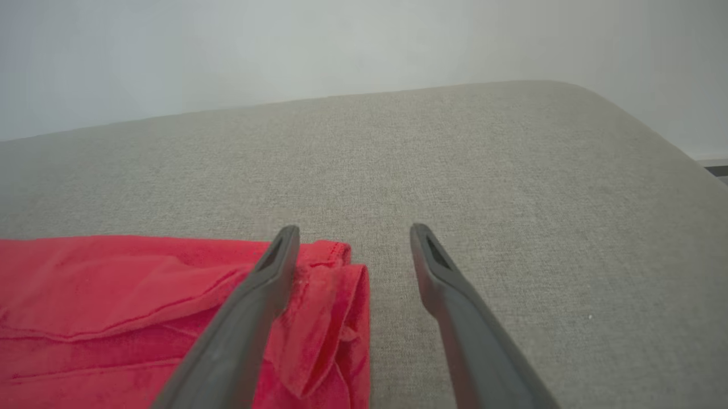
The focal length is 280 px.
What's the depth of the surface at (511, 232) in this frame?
17.6 cm
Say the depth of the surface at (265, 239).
18.5 cm
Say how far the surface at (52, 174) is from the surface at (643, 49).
86.9 cm
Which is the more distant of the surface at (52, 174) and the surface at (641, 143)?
the surface at (52, 174)
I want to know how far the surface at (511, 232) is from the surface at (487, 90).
24.2 cm
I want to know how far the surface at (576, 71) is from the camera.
48.1 cm
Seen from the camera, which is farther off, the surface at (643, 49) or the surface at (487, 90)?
the surface at (643, 49)
